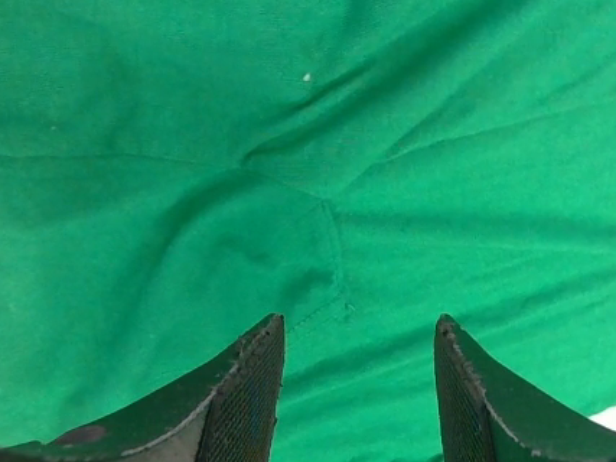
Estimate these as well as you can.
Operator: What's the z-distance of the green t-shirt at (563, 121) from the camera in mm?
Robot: 229
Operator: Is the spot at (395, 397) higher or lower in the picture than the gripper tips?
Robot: lower
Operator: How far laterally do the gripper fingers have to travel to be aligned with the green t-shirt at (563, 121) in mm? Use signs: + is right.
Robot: 82
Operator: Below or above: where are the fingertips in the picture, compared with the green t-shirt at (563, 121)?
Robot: below
